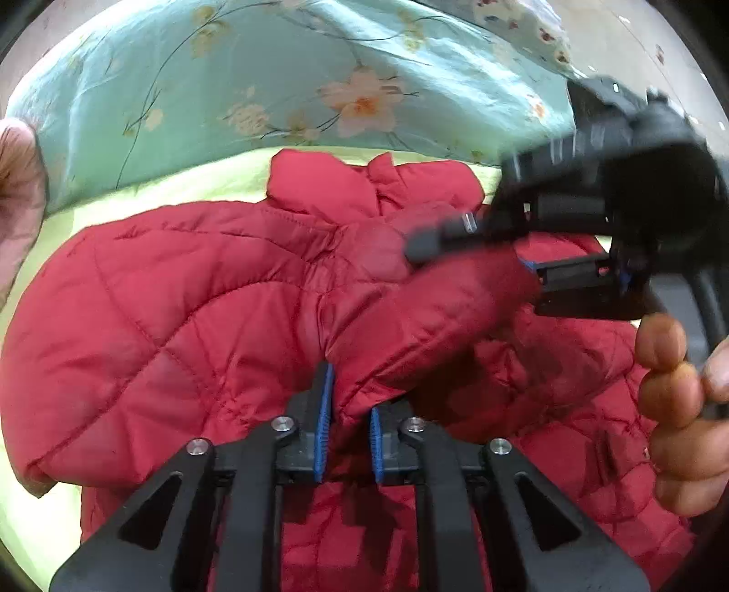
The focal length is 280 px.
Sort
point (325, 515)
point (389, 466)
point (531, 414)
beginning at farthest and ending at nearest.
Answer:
point (531, 414), point (325, 515), point (389, 466)

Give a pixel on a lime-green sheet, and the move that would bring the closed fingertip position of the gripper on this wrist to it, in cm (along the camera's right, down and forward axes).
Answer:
(151, 191), offset (-26.5, -17.6, 15.1)

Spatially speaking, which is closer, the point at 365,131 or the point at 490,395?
the point at 490,395

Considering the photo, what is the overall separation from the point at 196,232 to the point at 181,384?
0.090m

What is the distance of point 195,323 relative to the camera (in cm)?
12.1

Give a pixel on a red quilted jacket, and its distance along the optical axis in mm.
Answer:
[192, 319], 122 mm

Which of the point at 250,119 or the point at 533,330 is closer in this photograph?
the point at 533,330

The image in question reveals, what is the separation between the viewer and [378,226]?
146 millimetres

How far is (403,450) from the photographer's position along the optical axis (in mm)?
72

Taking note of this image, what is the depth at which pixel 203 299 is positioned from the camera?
125 mm

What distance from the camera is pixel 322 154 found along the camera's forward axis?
267 mm

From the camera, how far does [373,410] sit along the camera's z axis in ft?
0.307

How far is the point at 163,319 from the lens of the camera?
116mm

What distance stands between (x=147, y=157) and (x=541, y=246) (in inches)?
17.83

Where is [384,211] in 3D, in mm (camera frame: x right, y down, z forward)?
(31, -83, 255)

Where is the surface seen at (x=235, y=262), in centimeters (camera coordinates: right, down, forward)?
(-5.8, -1.8, 13.1)

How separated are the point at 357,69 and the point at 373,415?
34.6 cm

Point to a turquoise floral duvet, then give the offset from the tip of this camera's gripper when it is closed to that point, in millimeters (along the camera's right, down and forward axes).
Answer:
(283, 87), offset (-80, -283, 123)

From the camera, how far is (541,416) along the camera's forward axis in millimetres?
129

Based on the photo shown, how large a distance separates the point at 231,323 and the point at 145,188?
12.70 inches
